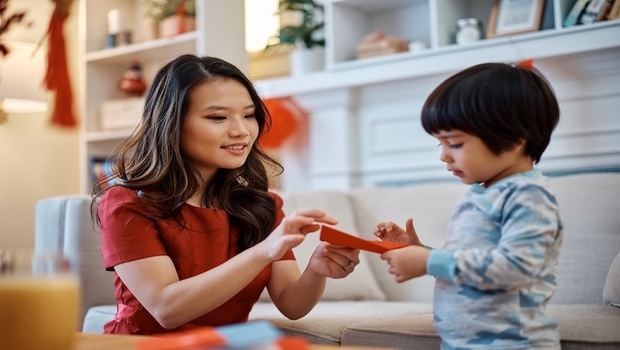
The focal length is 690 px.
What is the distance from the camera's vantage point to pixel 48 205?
2.09 metres

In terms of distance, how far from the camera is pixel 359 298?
2.12 metres

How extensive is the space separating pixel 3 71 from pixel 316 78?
4.06ft

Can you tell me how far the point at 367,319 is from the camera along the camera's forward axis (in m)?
1.63

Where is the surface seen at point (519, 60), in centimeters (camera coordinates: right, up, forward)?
(75, 41, 247)

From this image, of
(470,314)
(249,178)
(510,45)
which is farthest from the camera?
(510,45)

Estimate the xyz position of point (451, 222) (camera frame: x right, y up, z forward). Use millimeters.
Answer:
(236, -79, 1147)

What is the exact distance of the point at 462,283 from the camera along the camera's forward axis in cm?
105

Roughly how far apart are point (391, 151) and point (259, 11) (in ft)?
4.17

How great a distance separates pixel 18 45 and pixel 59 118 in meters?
1.92

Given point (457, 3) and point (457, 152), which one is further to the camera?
point (457, 3)

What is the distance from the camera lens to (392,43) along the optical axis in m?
2.84

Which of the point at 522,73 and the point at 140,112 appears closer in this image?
the point at 522,73

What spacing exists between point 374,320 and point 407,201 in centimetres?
77

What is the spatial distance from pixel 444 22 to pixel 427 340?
1.70 m

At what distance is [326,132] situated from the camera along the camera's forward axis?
3.04 meters

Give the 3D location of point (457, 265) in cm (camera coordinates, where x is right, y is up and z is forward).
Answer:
(22, -13, 101)

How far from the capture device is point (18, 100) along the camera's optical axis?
2.56 meters

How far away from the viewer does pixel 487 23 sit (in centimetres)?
279

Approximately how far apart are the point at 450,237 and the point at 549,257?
0.16 m

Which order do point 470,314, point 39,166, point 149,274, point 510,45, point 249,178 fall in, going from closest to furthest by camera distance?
point 470,314 < point 149,274 < point 249,178 < point 510,45 < point 39,166

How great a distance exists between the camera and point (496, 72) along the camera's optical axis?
42.9 inches
